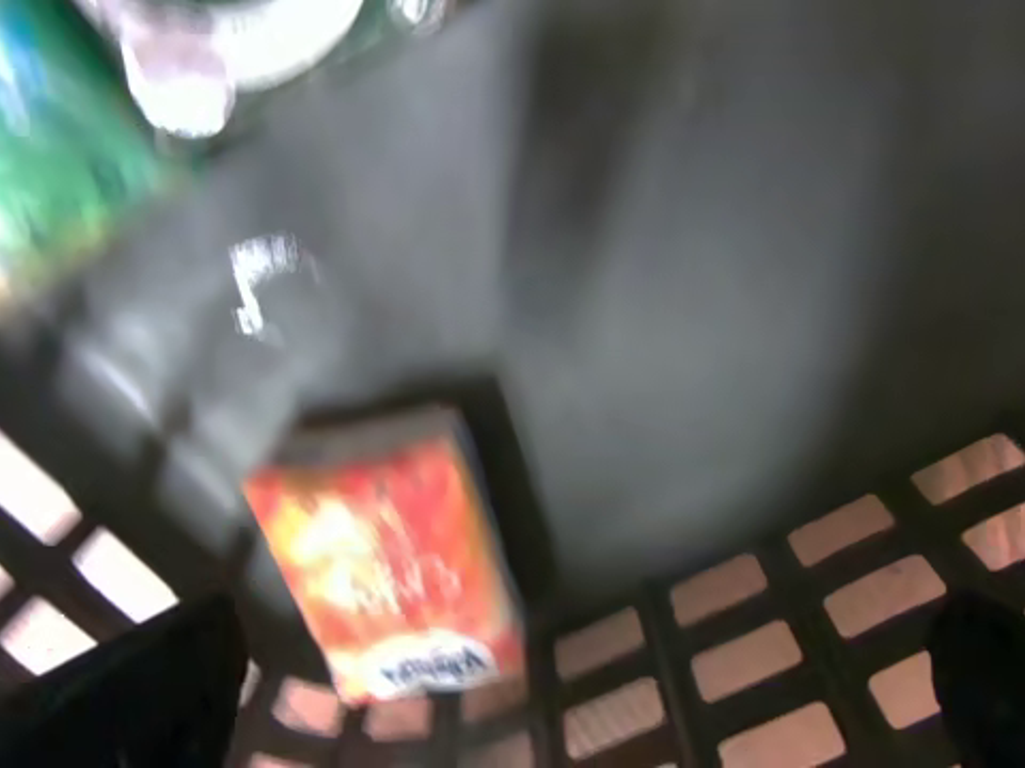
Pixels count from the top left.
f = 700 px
### How wide does the hand have to open to take the orange box at [389, 560] in meters? Roughly is fine.
Around 0.05 metres across.

### How long is the orange box at [389, 560] in meters? Roughly is fine.
0.07 metres, roughly.

